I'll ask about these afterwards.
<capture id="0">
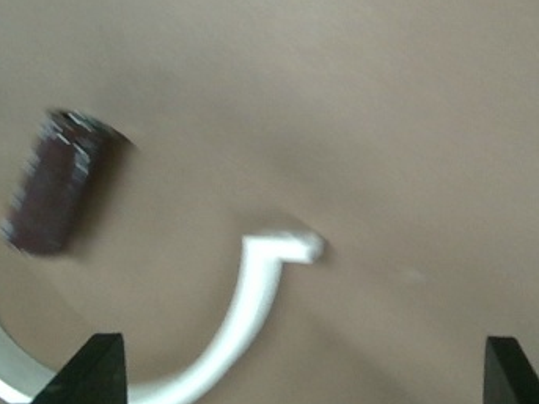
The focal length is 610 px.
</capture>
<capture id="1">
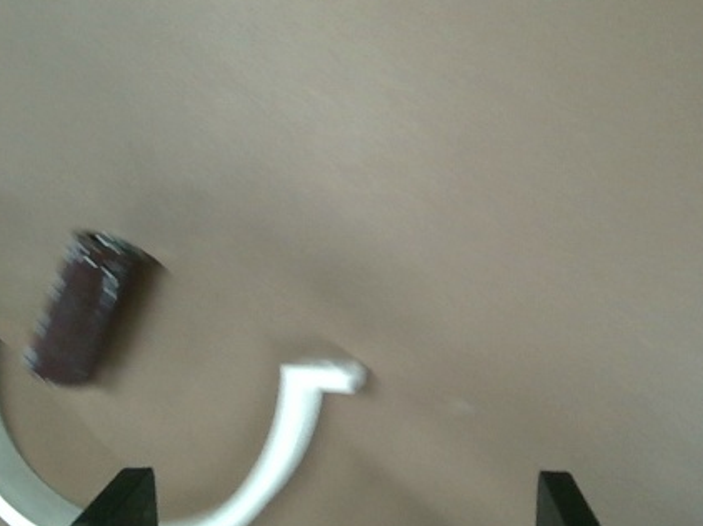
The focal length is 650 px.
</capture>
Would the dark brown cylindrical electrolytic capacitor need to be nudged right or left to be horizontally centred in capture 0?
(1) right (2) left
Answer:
(1) right
